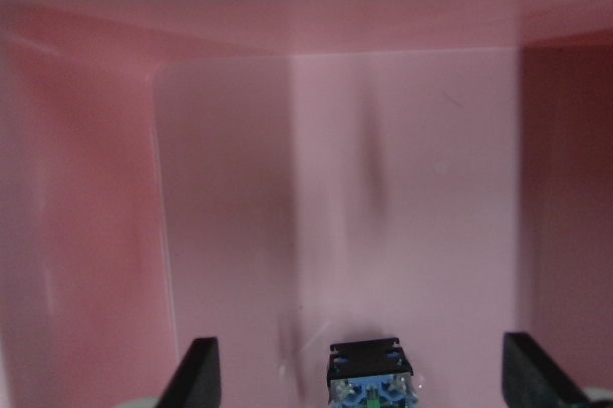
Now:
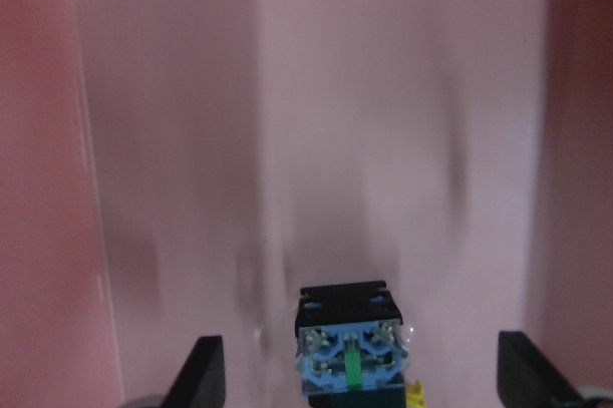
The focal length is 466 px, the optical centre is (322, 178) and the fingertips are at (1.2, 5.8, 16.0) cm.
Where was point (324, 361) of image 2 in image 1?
[351, 406]
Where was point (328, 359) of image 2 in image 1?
[354, 405]
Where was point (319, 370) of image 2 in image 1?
out of view
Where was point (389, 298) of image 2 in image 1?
[402, 353]
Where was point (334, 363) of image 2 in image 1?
out of view
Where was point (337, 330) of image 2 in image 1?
[361, 381]
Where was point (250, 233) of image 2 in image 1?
[289, 299]
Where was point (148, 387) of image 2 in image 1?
out of view
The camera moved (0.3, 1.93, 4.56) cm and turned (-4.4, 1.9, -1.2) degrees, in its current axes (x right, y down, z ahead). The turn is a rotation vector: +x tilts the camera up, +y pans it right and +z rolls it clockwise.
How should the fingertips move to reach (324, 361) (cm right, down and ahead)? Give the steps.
In image 1: (351, 406)
Lens distortion: small
With the camera's turn undone = (351, 406) rotated by (4.4, -1.9, 1.2) degrees = (331, 363)
Shift in x = 331 - 324 = 7 px, too small to triangulate
Depth by eye ≈ 14.9 cm
Right of the camera = (x - centre x) * depth / focal length = (324 - 322) * 14.9 / 466 = 0.1 cm
Down from the camera = (y - centre y) * depth / focal length = (361 - 178) * 14.9 / 466 = 5.9 cm
From the fingertips = (right, down, depth) - fingertips = (0.1, 5.9, 14.9) - (1.2, 5.8, 16.0) = (-1.1, 0.1, -1.1) cm
Would the fingertips close on that exact spot? yes
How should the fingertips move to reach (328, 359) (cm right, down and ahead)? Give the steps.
In image 1: (354, 405)
Lens distortion: small
With the camera's turn undone = (354, 405) rotated by (4.4, -1.9, 1.2) degrees = (333, 362)
Shift in x = 333 - 328 = 5 px, too small to triangulate
Depth by eye ≈ 14.9 cm
Right of the camera = (x - centre x) * depth / focal length = (328 - 322) * 14.9 / 466 = 0.2 cm
Down from the camera = (y - centre y) * depth / focal length = (359 - 178) * 14.9 / 466 = 5.8 cm
From the fingertips = (right, down, depth) - fingertips = (0.2, 5.8, 14.9) - (1.2, 5.8, 16.0) = (-1.0, 0.0, -1.1) cm
Would the fingertips close on that exact spot? yes
